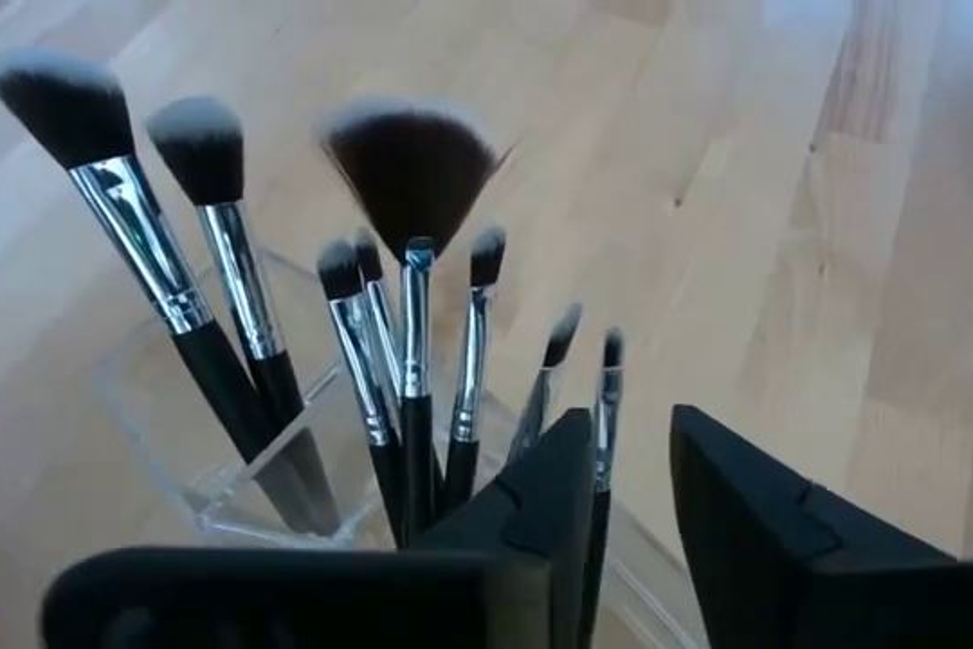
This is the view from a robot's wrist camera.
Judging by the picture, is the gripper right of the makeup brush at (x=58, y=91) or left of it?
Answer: Right
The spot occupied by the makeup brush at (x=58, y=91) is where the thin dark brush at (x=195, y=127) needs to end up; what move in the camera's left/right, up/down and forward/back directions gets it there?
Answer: Left by 22 millimetres / up by 3 millimetres / back by 15 millimetres
